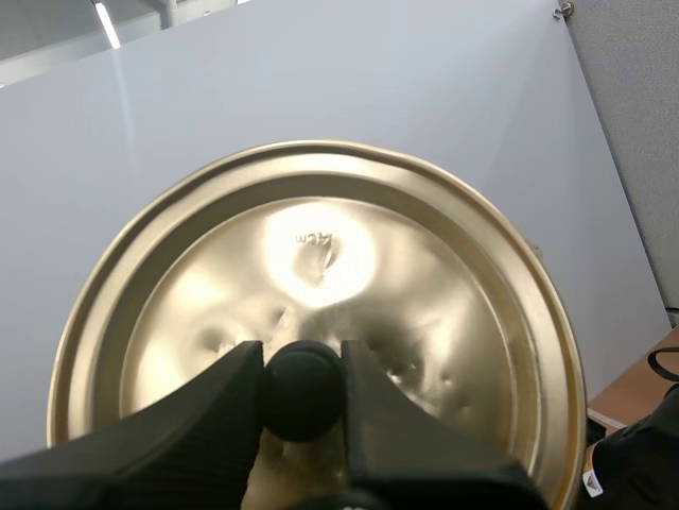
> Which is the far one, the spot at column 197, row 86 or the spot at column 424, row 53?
spot at column 424, row 53
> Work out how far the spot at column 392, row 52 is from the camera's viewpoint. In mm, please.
566
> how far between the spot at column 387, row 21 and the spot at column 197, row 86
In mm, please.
274
